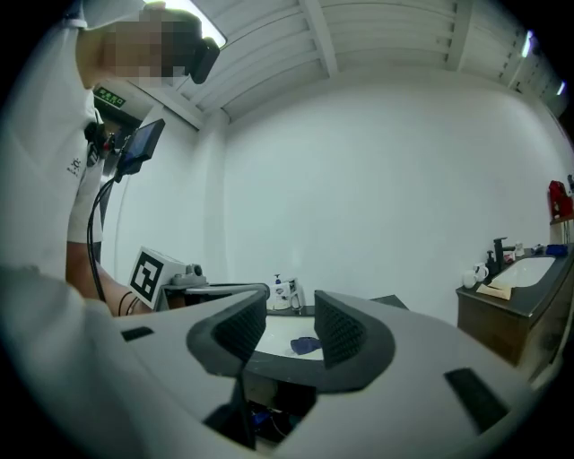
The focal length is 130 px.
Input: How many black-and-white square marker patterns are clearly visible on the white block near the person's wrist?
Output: One marker
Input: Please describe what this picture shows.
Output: A wide-angle view from a gripper with two dark fingers shows a white-walled room with a sink counter on the right, a white pump bottle and a dark blue item ahead, and a person in a white shirt on the left.
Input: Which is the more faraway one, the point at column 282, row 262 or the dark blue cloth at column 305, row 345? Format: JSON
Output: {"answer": "point at column 282, row 262"}
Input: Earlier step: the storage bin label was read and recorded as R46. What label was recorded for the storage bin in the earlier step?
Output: R46
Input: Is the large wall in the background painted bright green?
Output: No, the large wall in the background is white.
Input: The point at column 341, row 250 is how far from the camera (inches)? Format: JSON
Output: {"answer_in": 27.9}
